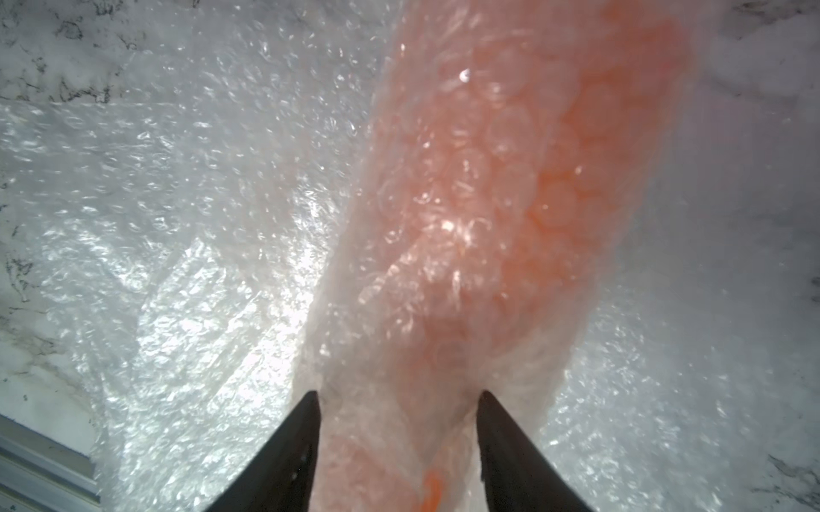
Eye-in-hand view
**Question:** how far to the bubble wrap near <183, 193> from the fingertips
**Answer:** approx. 15 cm

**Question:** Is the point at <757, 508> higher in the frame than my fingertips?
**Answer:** no

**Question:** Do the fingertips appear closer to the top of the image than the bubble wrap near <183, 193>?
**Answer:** no

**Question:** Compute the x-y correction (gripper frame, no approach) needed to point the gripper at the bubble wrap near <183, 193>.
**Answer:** 12 cm to the left; 4 cm up

